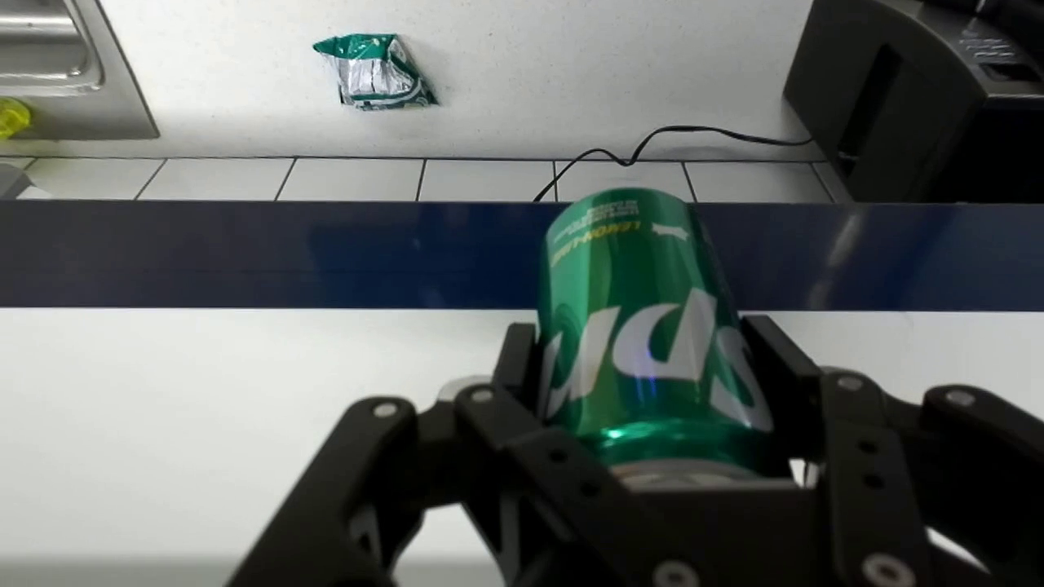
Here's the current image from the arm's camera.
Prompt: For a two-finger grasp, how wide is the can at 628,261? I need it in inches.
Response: 1.9 in

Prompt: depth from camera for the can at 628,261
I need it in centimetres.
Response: 15.3 cm

